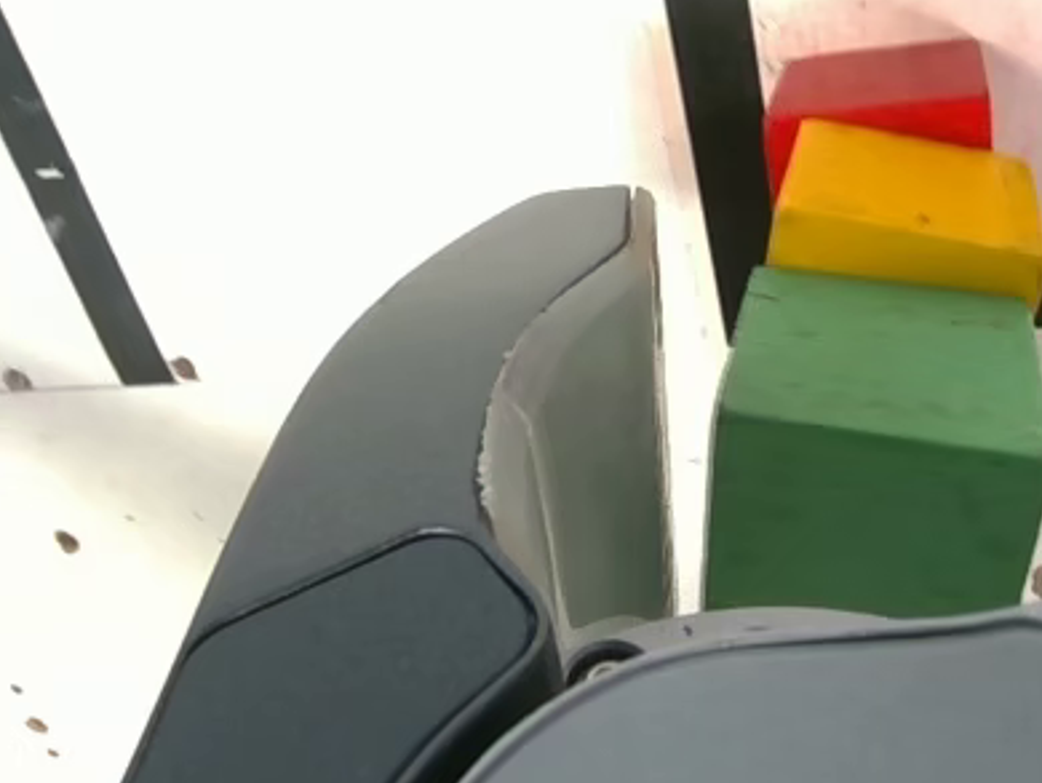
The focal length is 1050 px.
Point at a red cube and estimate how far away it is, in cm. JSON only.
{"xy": [923, 89], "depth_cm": 19.2}
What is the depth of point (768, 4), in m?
0.220
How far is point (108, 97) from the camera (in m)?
0.268
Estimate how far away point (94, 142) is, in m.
0.277
